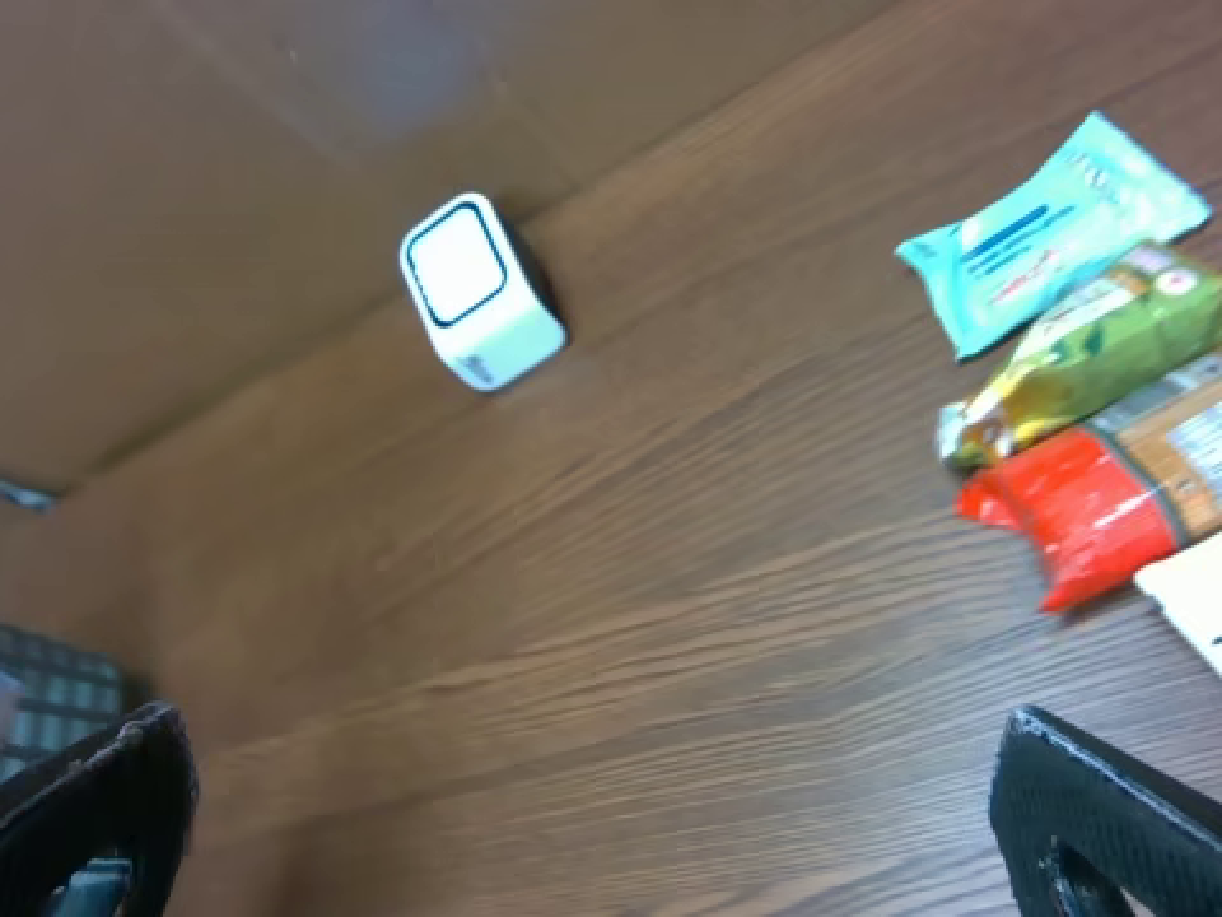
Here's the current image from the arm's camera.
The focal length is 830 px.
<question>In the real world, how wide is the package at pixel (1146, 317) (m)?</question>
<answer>About 0.053 m</answer>
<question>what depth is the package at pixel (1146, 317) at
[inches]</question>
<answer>About 14.7 in</answer>
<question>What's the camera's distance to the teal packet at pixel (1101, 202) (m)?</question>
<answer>About 0.434 m</answer>
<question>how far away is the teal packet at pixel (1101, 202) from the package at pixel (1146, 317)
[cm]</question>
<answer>About 9.4 cm</answer>
